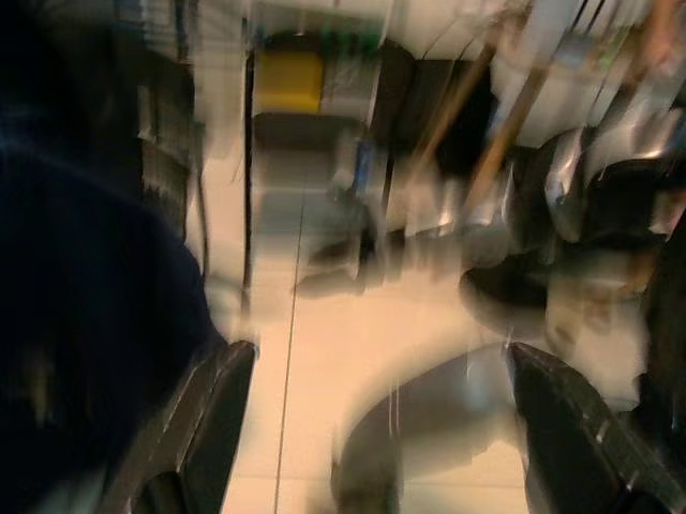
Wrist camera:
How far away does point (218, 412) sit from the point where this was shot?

Approximately 84 millimeters.

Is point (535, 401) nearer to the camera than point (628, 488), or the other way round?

It's point (628, 488).

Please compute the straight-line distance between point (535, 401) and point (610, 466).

Somewhere around 26 millimeters.

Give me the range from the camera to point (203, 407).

Roughly 80 millimeters from the viewpoint.

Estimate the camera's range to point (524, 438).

105 millimeters, roughly.

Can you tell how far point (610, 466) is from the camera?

Close to 69 millimeters.

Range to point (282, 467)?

The depth is 919 millimeters.

